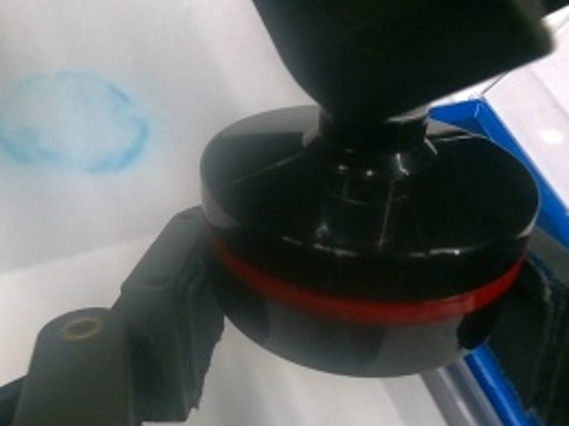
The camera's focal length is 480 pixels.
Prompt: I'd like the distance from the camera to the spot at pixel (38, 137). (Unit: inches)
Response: around 6.4 in

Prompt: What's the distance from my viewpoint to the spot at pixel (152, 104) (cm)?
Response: around 18.4 cm

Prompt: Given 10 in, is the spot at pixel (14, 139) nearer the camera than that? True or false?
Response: true

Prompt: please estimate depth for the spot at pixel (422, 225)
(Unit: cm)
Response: around 6.8 cm

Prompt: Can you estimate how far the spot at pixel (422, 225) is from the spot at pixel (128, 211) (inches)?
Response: around 4.5 in

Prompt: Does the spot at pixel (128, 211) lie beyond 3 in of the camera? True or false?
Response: true

